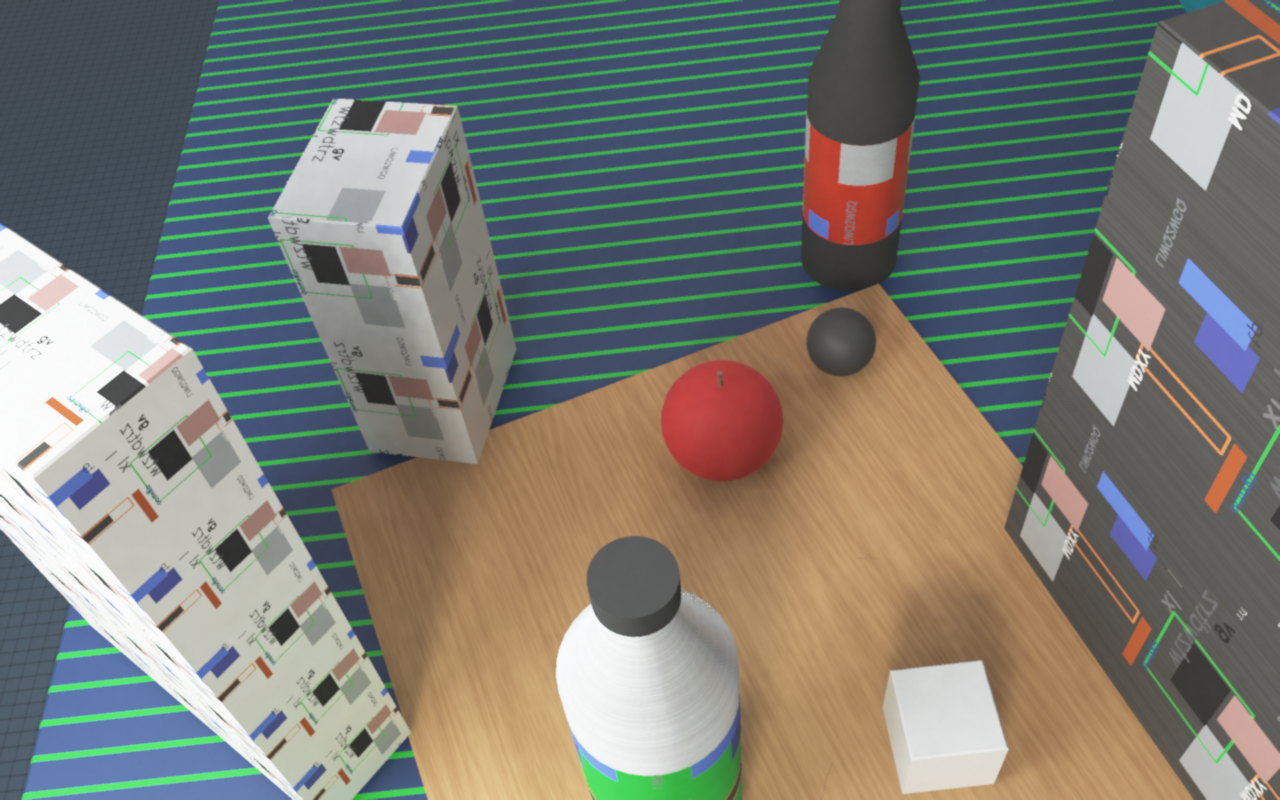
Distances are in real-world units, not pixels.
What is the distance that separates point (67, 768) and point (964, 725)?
42.8 centimetres

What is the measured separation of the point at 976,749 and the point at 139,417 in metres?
0.361

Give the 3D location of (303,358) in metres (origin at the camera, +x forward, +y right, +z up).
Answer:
(0.737, -0.209, 0.026)

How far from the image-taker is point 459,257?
60.7 centimetres

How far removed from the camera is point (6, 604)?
162.6 centimetres

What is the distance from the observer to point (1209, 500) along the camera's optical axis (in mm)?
442

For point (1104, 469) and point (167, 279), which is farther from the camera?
point (167, 279)

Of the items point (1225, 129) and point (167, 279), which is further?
point (167, 279)

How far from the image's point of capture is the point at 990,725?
513mm

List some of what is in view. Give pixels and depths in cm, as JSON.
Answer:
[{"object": "ball", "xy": [841, 341], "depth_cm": 66.3}, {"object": "bottle", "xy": [651, 682], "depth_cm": 39.6}]

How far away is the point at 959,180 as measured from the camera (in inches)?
31.12

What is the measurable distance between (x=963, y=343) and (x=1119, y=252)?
0.858 ft

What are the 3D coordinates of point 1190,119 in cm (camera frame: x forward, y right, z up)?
(38.3, 17.7, 9.0)

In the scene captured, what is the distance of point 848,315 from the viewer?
26.32 inches

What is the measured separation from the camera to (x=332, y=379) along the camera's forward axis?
0.724 metres

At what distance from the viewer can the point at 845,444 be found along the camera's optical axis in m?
0.662

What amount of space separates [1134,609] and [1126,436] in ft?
0.293

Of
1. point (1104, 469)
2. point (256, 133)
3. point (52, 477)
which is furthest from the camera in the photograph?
point (256, 133)
